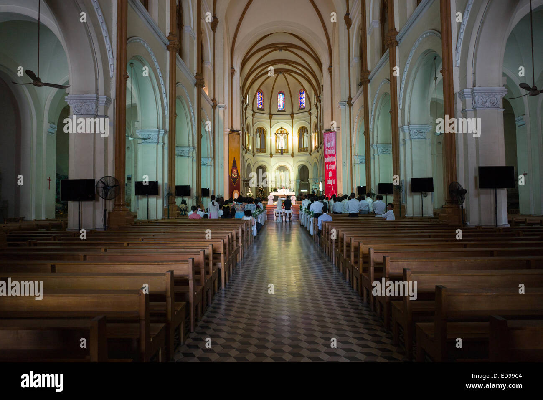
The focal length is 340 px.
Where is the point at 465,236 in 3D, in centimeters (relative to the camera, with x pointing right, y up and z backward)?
(304, -57, -537)

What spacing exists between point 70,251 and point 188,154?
1128 cm

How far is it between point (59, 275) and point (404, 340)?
2901 millimetres

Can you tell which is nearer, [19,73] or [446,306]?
[446,306]

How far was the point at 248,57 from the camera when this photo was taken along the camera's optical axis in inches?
1171

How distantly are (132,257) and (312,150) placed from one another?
36528 millimetres

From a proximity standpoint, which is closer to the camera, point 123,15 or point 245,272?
point 245,272

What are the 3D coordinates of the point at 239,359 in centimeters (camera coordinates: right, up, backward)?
(-28, -137, -292)

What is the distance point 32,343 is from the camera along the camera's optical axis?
1.64m

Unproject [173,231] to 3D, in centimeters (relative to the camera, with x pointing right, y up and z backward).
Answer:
(-186, -59, -652)

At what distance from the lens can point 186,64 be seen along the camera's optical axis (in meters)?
14.4

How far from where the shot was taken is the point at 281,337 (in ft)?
11.1

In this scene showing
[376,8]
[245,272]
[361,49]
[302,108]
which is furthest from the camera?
[302,108]

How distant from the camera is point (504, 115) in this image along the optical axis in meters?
15.3

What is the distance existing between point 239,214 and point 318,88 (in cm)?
2454

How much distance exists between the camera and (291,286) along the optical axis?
17.9ft

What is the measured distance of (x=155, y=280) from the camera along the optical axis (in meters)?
2.69

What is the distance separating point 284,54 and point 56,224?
29073 mm

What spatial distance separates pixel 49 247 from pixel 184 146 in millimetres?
11181

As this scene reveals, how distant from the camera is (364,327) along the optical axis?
3.67 m

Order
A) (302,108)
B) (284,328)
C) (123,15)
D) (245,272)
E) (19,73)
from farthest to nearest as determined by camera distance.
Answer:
(302,108), (19,73), (123,15), (245,272), (284,328)

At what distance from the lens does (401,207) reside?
11.6 metres

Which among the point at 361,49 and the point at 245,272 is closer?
the point at 245,272
